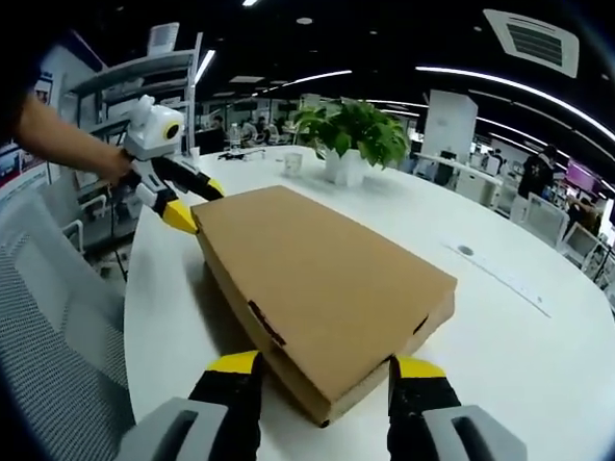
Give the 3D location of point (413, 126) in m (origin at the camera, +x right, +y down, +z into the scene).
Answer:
(2.926, -3.050, 5.249)

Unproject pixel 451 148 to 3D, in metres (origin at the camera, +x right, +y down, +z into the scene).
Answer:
(3.436, -2.124, 4.294)

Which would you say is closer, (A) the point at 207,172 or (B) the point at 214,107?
(A) the point at 207,172

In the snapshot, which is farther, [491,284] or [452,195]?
[452,195]

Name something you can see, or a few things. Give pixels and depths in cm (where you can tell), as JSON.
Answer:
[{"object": "potted plant", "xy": [353, 142], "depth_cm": 59.8}, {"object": "table", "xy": [521, 339]}]

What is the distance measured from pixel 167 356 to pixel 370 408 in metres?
0.21

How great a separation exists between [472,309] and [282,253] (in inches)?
11.06

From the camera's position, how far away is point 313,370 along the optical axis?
85 millimetres

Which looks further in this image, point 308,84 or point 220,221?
point 308,84

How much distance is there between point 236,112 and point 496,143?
775.4 centimetres

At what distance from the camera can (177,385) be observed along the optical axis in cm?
14.1

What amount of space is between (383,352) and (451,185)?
474.8 cm

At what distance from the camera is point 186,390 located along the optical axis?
139 mm

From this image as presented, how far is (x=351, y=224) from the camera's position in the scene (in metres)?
0.22

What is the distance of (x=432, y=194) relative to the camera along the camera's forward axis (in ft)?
2.52

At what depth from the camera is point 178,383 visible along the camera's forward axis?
0.14 metres

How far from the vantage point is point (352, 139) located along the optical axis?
0.59 metres

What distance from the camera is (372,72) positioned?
417.6 cm
